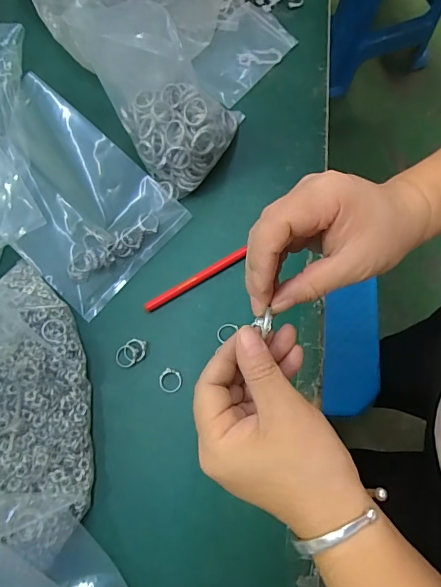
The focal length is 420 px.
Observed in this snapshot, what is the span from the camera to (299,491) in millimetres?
201

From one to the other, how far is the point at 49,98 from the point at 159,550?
0.424 m

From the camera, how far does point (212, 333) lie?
410 mm

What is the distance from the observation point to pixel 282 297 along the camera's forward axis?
0.250 meters

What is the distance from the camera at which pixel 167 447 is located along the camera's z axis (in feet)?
1.264

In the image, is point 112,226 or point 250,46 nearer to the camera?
point 112,226

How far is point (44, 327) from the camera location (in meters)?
0.376

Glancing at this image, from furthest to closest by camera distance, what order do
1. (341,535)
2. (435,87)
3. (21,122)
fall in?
(435,87) → (21,122) → (341,535)

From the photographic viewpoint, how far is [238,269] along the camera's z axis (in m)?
0.430

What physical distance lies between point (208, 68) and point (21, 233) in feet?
0.919

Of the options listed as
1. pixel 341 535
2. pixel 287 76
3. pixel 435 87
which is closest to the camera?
pixel 341 535

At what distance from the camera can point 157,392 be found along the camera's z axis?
1.296 ft

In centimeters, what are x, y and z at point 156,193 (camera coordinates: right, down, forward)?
(-6.6, -10.4, 43.4)

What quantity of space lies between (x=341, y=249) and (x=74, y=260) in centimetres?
28.5

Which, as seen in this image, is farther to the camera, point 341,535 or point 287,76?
point 287,76

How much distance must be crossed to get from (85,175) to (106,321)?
0.146 metres

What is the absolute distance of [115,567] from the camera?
34.2cm

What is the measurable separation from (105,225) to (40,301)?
0.100 m

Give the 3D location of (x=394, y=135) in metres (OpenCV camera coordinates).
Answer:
(0.522, -0.475, 1.271)

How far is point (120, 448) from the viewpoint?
381 mm

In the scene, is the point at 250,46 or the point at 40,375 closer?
the point at 40,375

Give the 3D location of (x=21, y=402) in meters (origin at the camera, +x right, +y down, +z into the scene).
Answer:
(-0.173, 0.095, 0.364)
